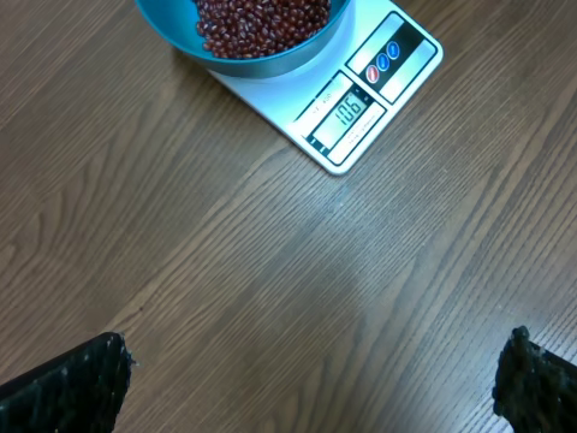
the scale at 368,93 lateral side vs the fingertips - right
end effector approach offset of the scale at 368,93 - 0.285 metres
